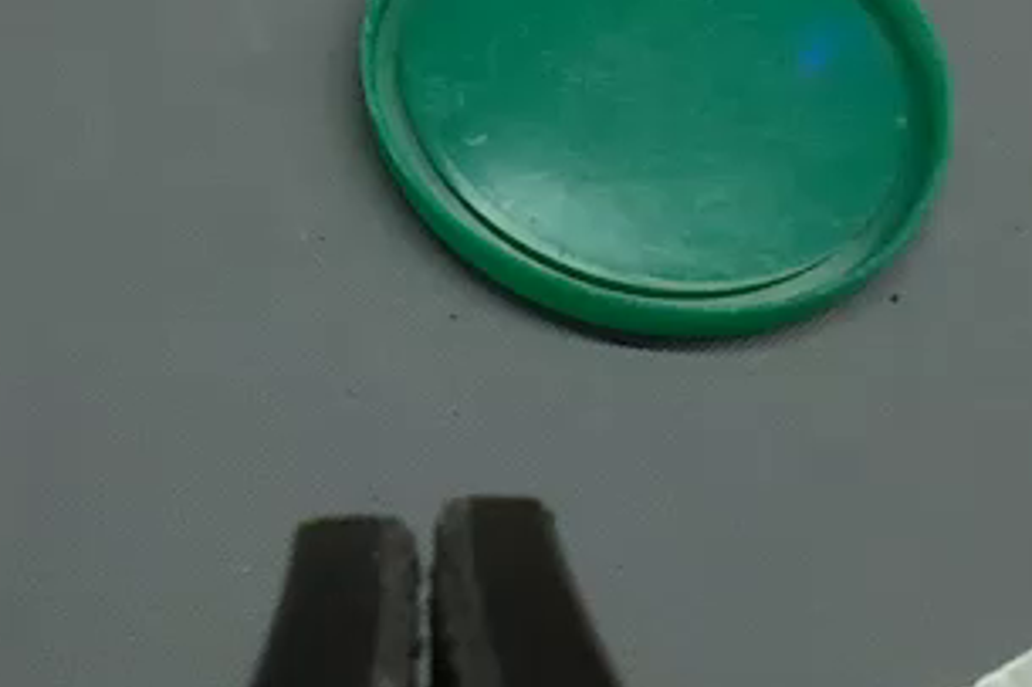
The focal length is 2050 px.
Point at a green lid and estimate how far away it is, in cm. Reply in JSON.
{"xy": [658, 96], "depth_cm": 29.8}
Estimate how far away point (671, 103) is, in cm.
29.7
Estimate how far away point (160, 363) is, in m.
0.272
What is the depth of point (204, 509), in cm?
25.9
